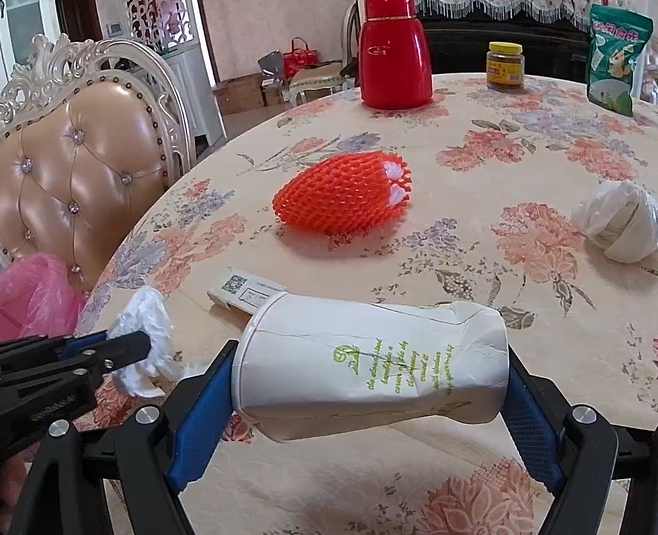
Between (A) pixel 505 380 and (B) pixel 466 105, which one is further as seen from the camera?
(B) pixel 466 105

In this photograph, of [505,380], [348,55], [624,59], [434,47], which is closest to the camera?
[505,380]

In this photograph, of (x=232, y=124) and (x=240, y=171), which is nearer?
(x=240, y=171)

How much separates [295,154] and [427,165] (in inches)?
7.45

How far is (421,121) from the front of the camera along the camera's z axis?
505mm

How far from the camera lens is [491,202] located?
1.031 feet

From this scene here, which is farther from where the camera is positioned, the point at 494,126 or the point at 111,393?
the point at 494,126

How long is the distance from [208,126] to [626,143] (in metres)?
3.326

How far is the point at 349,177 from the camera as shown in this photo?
0.894 feet

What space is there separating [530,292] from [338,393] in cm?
19.4

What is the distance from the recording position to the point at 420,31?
19.20 inches

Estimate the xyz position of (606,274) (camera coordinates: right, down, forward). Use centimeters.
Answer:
(22.7, 0.8, 21.5)

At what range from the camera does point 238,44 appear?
3.376 metres

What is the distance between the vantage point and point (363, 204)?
0.925ft

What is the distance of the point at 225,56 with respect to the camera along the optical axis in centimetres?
348.1

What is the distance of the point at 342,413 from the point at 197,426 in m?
0.042

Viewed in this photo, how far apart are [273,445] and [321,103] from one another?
66.0cm

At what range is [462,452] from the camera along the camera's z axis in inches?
6.06

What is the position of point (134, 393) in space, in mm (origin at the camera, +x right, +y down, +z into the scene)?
(-128, 82, 187)

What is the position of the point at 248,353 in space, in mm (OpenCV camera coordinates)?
(-25, 27, 104)

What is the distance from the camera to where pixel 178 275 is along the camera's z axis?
0.311 meters

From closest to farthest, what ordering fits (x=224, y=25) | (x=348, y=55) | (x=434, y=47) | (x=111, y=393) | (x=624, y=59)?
1. (x=111, y=393)
2. (x=624, y=59)
3. (x=434, y=47)
4. (x=348, y=55)
5. (x=224, y=25)

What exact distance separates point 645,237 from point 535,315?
123 mm
